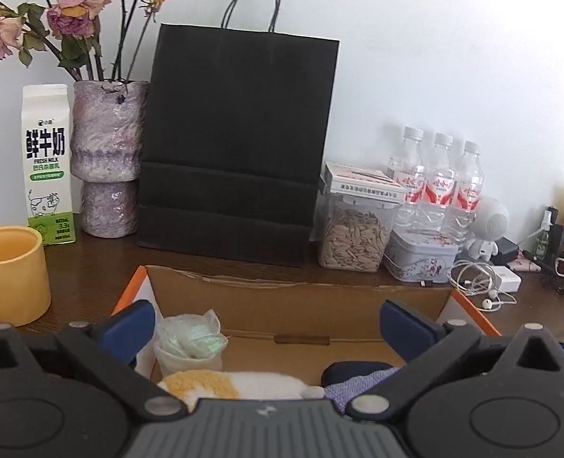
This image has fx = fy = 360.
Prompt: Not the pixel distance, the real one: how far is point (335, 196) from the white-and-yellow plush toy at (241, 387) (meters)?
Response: 0.321 m

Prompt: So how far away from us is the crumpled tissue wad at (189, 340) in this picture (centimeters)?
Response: 25.6 cm

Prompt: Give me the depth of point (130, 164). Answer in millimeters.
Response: 476 mm

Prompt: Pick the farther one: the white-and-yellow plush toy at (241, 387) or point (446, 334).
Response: the white-and-yellow plush toy at (241, 387)

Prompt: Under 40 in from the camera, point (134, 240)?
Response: yep

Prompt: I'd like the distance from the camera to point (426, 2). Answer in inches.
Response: 19.6 in

